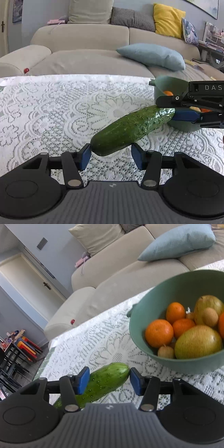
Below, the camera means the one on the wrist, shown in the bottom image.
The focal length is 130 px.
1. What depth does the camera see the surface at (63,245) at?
That's 116.7cm.
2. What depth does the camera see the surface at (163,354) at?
That's 17.3cm.
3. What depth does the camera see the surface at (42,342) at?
That's 248.0cm.
